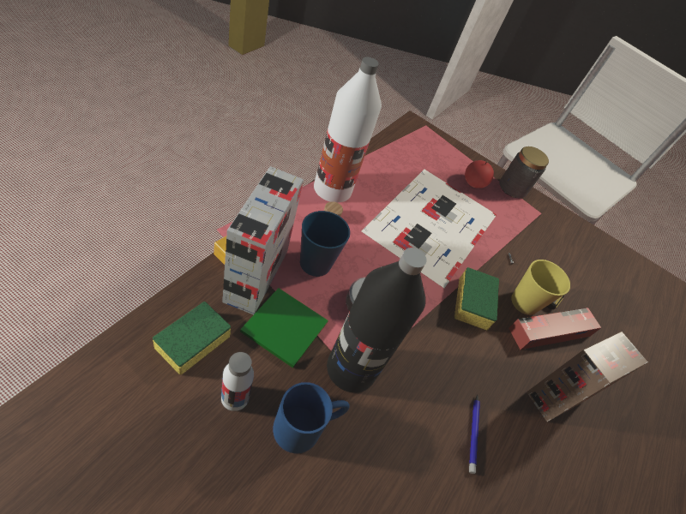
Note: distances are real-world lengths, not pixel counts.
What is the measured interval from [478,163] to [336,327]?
580mm

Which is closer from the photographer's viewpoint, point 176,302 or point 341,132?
point 176,302

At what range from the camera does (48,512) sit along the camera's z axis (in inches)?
23.27

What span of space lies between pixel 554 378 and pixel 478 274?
0.807 feet

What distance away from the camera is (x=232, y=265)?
73.6 cm

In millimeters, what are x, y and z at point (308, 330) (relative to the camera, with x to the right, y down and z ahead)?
(-60, 127, 822)

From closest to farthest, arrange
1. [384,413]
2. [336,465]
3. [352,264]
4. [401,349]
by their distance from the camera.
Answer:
[336,465], [384,413], [401,349], [352,264]

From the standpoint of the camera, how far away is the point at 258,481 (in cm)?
66.7

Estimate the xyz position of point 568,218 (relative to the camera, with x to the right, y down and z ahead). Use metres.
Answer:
(0.573, -0.097, 1.205)

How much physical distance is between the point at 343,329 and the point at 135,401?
1.061 ft

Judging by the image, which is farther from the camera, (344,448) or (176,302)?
(176,302)

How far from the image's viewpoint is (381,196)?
1.090 meters

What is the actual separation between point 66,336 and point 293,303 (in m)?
1.001

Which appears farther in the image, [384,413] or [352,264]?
[352,264]

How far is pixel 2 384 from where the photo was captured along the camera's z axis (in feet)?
4.409

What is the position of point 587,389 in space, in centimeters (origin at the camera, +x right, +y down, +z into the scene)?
(38.3, 20.7, 74.0)

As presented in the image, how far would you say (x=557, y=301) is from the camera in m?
0.990

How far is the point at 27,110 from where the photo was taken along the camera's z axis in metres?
2.014

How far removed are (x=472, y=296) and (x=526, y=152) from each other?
0.443 m

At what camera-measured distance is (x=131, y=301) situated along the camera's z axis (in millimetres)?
1591

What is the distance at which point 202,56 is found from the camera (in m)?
2.555

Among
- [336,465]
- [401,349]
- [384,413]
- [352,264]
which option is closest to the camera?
[336,465]

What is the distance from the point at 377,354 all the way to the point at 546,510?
37.6cm
